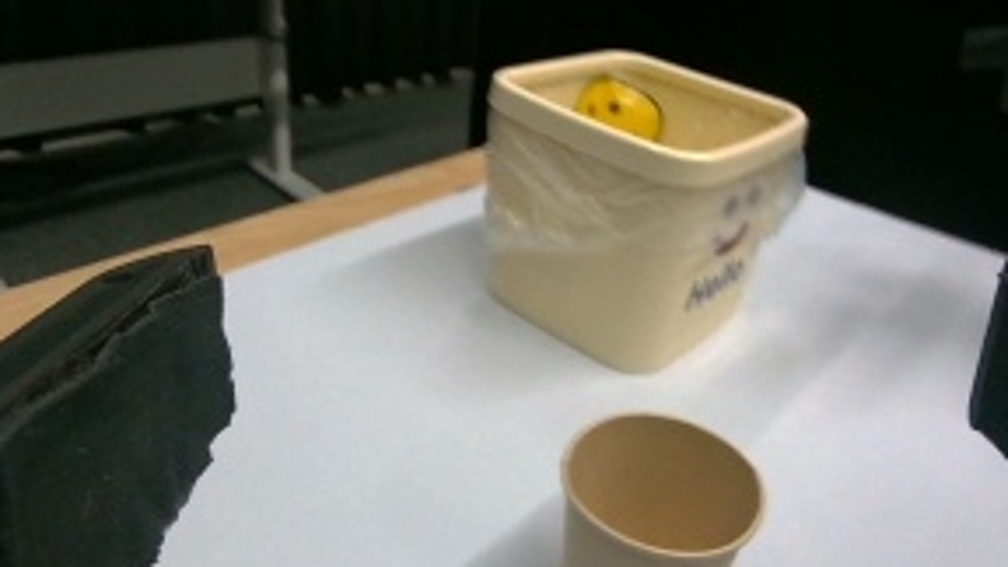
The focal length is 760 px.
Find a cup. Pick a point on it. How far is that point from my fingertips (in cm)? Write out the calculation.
Where the fingertips would meet: at (593, 299), depth ≈ 11.4 cm
Cup: at (666, 502), depth ≈ 31.7 cm
Forward = object depth - fingertip depth = 31.7 - 11.4 = 20.3 cm
Right of the fingertips ≈ 4.8 cm
Down from the fingertips ≈ 9.8 cm
Distance = √(forward² + right² + down²) = √(20.3² + 4.8² + 9.8²) = 23.0 cm
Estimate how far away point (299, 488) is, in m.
0.36
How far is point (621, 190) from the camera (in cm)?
41.5
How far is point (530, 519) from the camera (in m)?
0.36
